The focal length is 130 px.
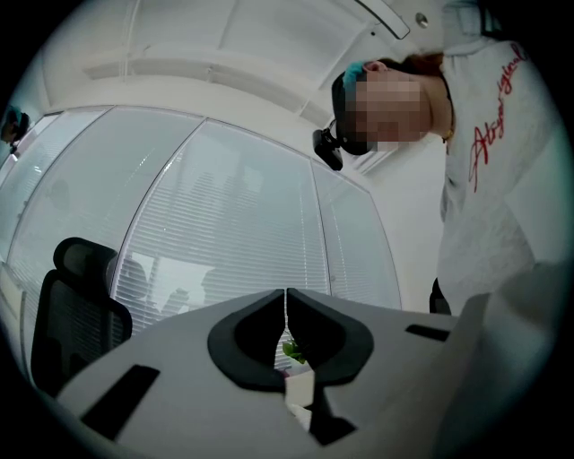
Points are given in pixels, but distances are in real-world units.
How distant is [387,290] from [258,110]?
8.135 feet

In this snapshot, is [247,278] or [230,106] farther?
[230,106]

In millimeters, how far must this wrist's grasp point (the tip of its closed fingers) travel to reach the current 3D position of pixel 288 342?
587

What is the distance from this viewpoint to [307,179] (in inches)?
45.58

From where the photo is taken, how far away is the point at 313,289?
0.738 meters

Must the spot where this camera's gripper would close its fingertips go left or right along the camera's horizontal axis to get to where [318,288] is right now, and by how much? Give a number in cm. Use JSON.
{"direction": "right", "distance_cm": 18.8}

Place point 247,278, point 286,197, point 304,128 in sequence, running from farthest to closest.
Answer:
1. point 304,128
2. point 286,197
3. point 247,278

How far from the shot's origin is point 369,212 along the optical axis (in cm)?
148.9

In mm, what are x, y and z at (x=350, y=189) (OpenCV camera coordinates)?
(764, -453, 1492)

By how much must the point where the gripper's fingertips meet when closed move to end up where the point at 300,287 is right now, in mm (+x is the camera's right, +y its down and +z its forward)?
(68, 278, 595)

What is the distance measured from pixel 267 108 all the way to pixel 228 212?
1727 millimetres

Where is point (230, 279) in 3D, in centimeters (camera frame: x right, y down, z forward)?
(-25.1, 23.6, 56.7)

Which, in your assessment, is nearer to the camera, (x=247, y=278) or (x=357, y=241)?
(x=247, y=278)

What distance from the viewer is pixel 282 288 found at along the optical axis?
0.660 m

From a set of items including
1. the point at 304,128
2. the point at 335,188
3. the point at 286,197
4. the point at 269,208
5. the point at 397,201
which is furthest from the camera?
the point at 304,128

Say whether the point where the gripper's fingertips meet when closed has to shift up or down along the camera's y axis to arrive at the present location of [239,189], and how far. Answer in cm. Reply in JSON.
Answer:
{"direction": "up", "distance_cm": 28.5}

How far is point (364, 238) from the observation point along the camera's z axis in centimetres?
120.8

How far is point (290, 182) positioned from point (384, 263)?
1268 millimetres

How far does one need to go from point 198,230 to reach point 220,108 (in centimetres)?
135.0

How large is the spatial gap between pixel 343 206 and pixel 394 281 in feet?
3.355

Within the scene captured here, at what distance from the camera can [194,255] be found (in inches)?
20.76

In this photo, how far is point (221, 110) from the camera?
1.034m

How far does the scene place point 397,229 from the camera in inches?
55.66

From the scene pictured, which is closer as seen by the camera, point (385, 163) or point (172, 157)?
point (172, 157)

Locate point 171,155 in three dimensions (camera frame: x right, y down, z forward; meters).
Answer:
(-0.713, -0.449, 0.632)

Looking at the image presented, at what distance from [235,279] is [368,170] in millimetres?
2290

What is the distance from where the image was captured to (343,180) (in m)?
1.500
